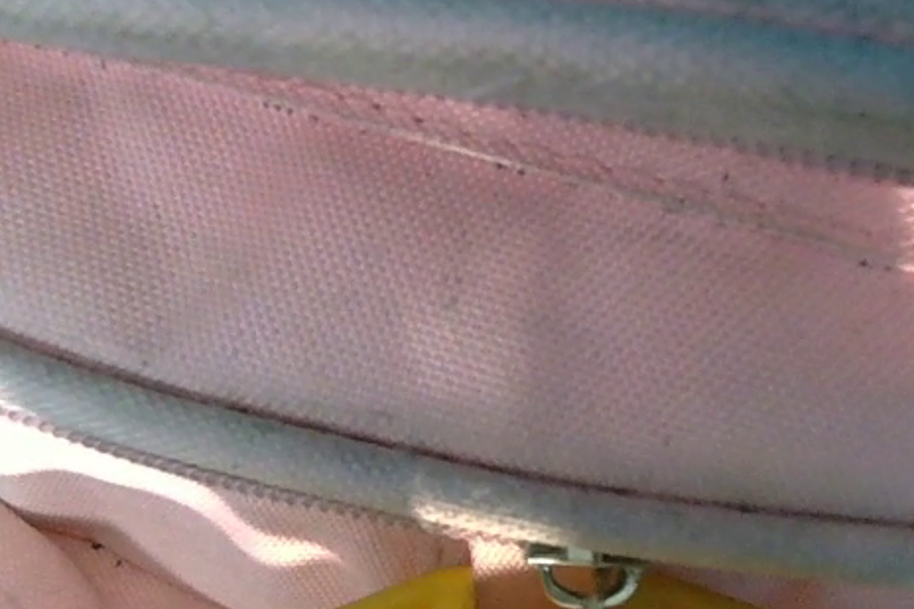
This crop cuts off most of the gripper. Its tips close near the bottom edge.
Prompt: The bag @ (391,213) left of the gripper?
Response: Yes

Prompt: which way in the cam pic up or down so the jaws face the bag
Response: up

